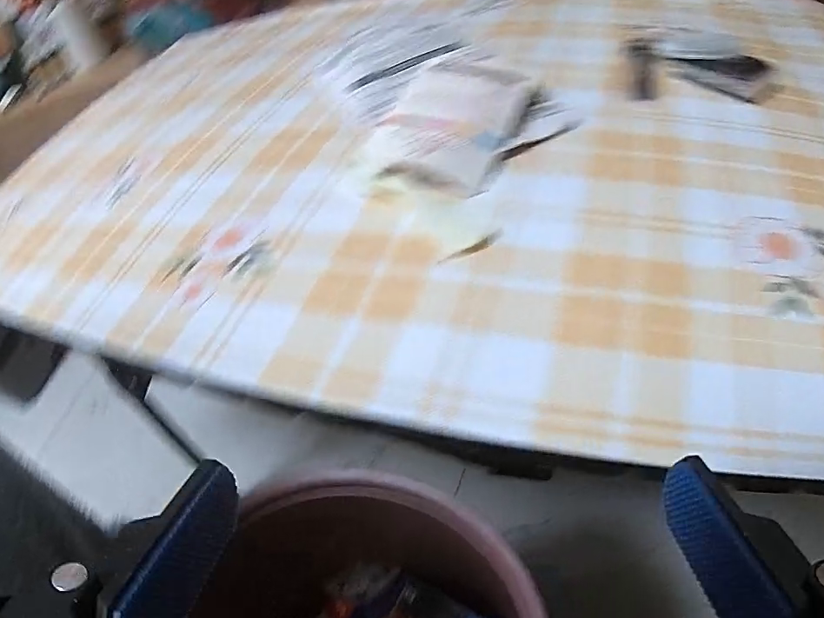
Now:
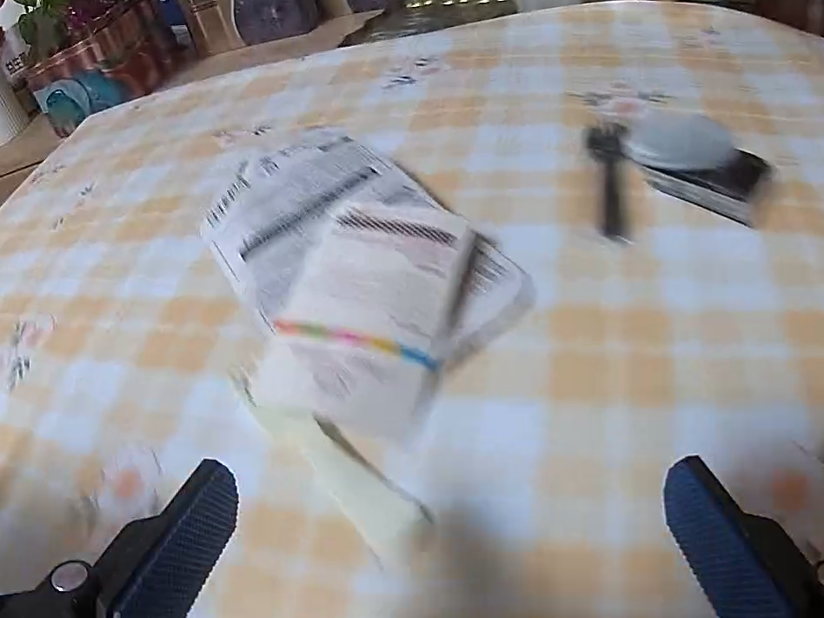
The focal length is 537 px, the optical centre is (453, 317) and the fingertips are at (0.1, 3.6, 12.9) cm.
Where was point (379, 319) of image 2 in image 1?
[462, 116]
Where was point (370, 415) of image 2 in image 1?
[452, 170]
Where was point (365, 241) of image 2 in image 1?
[454, 77]
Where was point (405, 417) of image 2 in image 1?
[478, 180]
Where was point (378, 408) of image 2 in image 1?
[459, 166]
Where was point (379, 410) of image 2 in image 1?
[459, 167]
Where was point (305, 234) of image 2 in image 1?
[403, 77]
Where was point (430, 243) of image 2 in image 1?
[506, 81]
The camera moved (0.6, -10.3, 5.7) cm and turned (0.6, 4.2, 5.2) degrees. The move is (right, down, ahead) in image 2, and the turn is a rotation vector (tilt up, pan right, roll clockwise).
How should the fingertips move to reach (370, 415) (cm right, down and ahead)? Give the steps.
Match in image 1: (452, 170)
Lens distortion: small
Without the rotation = (452, 170) rotated by (-0.6, -4.2, -5.2) degrees = (400, 178)
Parallax in y = 178 - 415 = -237 px
Pixels from centre = 178 - 317 = -139 px
Depth = (focal length * move down - pixels from centre * move ahead) / parallax = (537 * (-10.3) - (-139) * 5.7) / (-237) = (-5531.1 - (-792.3)) / (-237) = -4738.8 / (-237) = 20.0 cm
Right of the camera: about -3.1 cm
Down from the camera: about 3.8 cm
Offset = (right, down, depth) - fingertips = (-3.1, 3.8, 20.0) - (0.1, 3.6, 12.9) = (-3.2, 0.2, 7.1) cm
Between the fingers? no
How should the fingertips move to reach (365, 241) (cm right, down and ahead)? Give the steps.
Match in image 1: (454, 77)
Lens distortion: too large to triangulate
Depth: about 23.4 cm
Right of the camera = (x - centre x) * depth / focal length = (365 - 453) * 23.4 / 537 = -3.8 cm
Down from the camera = (y - centre y) * depth / focal length = (241 - 317) * 23.4 / 537 = -3.3 cm
Offset = (right, down, depth) - fingertips = (-3.8, -3.3, 23.4) - (0.1, 3.6, 12.9) = (-3.9, -6.9, 10.5) cm
Between the fingers? no
